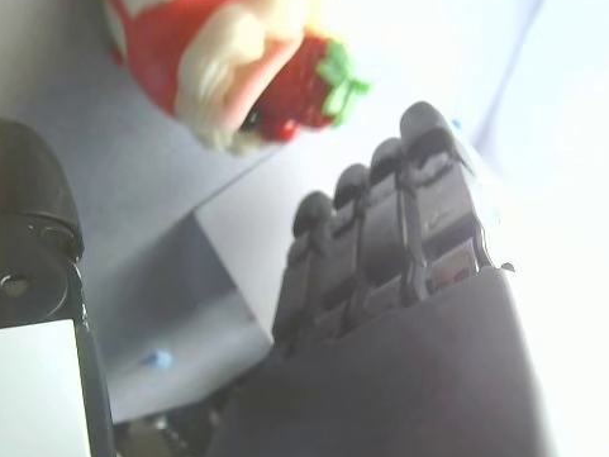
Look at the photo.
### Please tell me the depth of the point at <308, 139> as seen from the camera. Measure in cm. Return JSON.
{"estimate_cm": 24.0}

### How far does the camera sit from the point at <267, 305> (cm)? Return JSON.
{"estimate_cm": 21.6}

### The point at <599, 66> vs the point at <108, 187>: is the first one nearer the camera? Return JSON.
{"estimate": false}

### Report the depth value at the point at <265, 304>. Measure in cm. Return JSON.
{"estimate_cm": 21.6}

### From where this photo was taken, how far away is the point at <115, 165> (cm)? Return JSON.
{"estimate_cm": 18.4}

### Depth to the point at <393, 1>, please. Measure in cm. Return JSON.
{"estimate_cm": 20.1}

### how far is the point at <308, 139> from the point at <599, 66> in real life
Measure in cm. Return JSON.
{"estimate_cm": 20.0}

